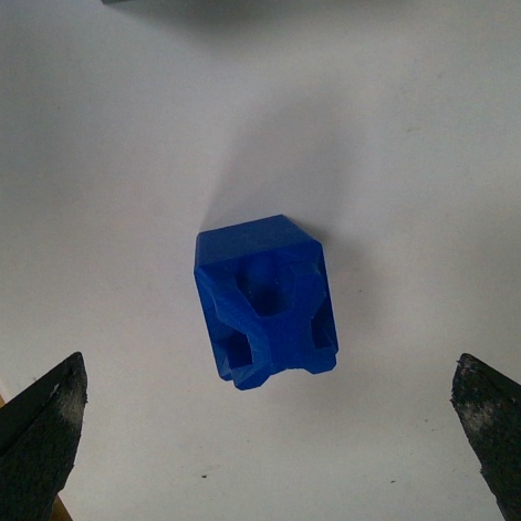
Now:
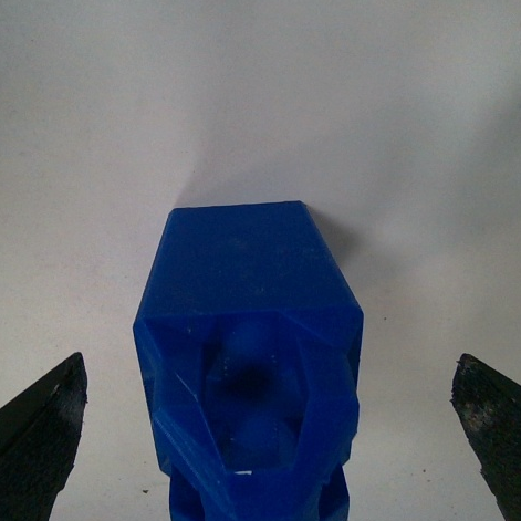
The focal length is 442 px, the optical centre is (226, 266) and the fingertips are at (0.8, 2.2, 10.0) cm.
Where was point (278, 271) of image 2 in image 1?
[271, 240]
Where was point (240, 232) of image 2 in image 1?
[245, 232]
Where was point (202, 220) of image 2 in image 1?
[220, 233]
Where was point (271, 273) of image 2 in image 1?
[267, 241]
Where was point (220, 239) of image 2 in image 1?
[233, 236]
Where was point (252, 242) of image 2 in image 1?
[253, 233]
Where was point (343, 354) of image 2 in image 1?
[314, 263]
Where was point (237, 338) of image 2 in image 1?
[254, 270]
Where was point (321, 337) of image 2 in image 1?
[299, 260]
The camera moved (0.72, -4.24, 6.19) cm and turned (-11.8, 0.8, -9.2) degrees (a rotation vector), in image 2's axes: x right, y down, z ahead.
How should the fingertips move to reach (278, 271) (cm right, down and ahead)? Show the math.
Match in image 1: (271, 240)
Lens distortion: small
With the camera's turn undone = (271, 240) rotated by (11.8, -0.8, 9.2) degrees = (277, 154)
Disparity in y = 154 - 271 = -117 px
Pixels from centre = 154 - 266 = -112 px
Depth = (focal length · move down - pixels from centre · move ahead) / disparity = (442 · (-4.24) - (-112) · 6.19) / (-117) = (-1874.08 - (-693.28)) / (-117) = -1180.8 / (-117) = 10.1 cm
Right of the camera = (x - centre x) · depth / focal length = (278 - 226) · 10.1 / 442 = 1.2 cm
Down from the camera = (y - centre y) · depth / focal length = (271 - 266) · 10.1 / 442 = 0.1 cm
Offset = (right, down, depth) - fingertips = (1.2, 0.1, 10.1) - (0.8, 2.2, 10.0) = (0.4, -2.1, 0.1) cm
Between the fingers? no
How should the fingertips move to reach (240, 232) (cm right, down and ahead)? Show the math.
Match in image 1: (245, 232)
Lens distortion: small
With the camera's turn undone = (245, 232) rotated by (11.8, -0.8, 9.2) degrees = (252, 141)
Disparity in y = 141 - 232 = -91 px
Pixels from centre = 141 - 266 = -125 px
Depth = (focal length · move down - pixels from centre · move ahead) / disparity = (442 · (-4.24) - (-125) · 6.19) / (-91) = (-1874.08 - (-773.75)) / (-91) = -1100.33 / (-91) = 12.1 cm
Right of the camera = (x - centre x) · depth / focal length = (240 - 226) · 12.1 / 442 = 0.4 cm
Down from the camera = (y - centre y) · depth / focal length = (232 - 266) · 12.1 / 442 = -0.9 cm
Offset = (right, down, depth) - fingertips = (0.4, -0.9, 12.1) - (0.8, 2.2, 10.0) = (-0.4, -3.1, 2.1) cm
Between the fingers? no
